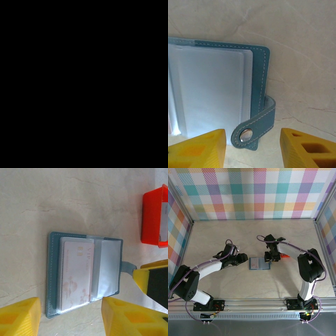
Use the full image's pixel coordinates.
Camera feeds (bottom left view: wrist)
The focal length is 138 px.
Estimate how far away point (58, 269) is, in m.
0.164
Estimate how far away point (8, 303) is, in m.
0.136
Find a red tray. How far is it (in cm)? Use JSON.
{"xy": [155, 215], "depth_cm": 28.6}
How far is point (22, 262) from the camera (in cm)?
14.2
